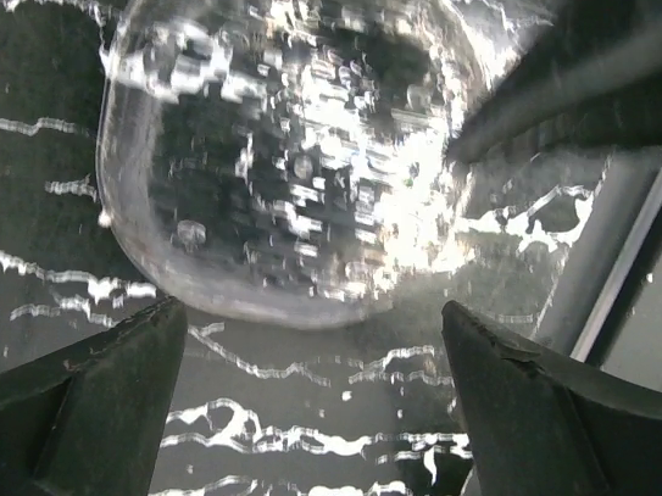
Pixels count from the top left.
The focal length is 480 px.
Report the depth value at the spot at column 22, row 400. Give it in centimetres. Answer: 6.9 centimeters
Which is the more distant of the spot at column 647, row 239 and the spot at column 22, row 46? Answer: the spot at column 647, row 239
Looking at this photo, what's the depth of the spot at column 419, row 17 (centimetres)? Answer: 17.0 centimeters
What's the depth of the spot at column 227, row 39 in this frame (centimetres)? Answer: 16.4 centimeters
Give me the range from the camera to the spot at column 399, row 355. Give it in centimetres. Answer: 22.2 centimeters
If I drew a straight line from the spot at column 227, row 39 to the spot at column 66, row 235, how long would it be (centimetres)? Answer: 9.7 centimeters
